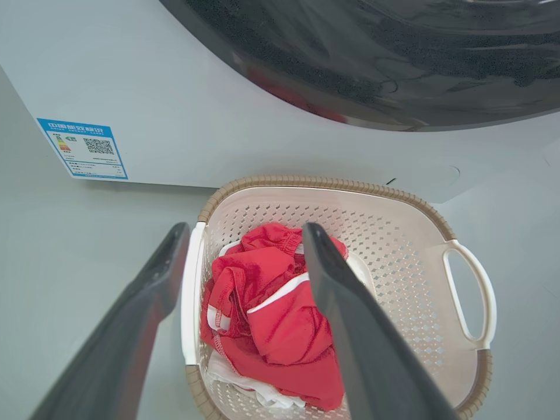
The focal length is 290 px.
the point at x=451, y=160 or the point at x=505, y=244 in front ... the point at x=451, y=160
the point at x=85, y=157/the point at x=478, y=70 closer to camera ... the point at x=478, y=70
